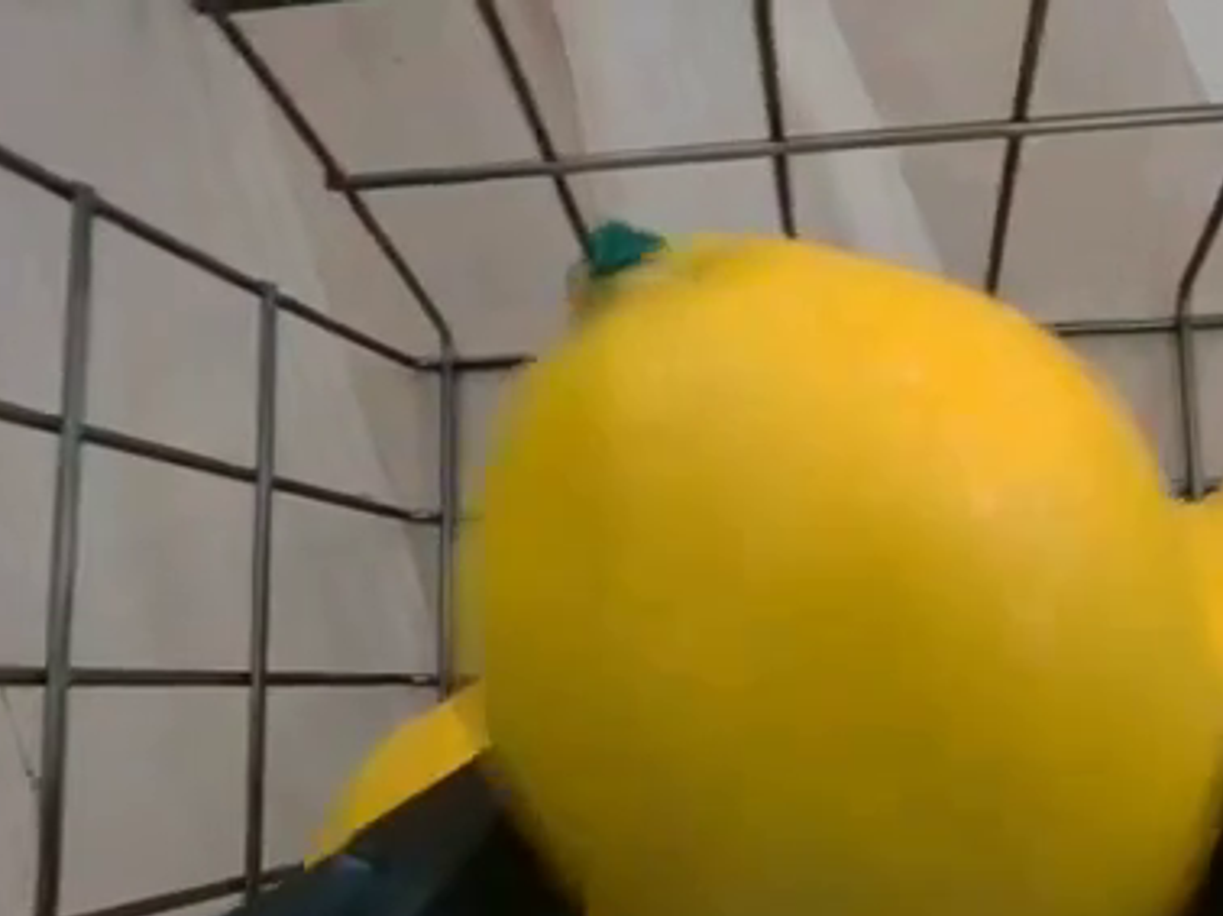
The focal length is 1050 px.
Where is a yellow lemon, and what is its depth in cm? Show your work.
Location: (842, 648)
Opposite edges: (491, 739), (1184, 560)
Span in the image = sqrt((1184 - 491)^2 + (739 - 560)^2) = 716 px
Physical span: about 5.2 cm
Distance from the camera = focal length * physical span / span in the image = 1050 * 5.2 / 716 = 7.6 cm
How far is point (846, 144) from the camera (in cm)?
13.8
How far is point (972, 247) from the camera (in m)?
0.160
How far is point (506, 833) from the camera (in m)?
0.080
